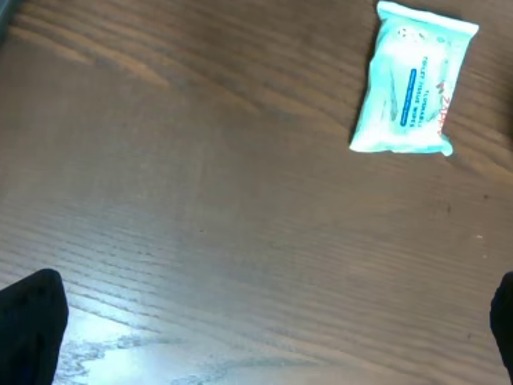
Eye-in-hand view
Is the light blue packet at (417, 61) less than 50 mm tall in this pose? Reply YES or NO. YES
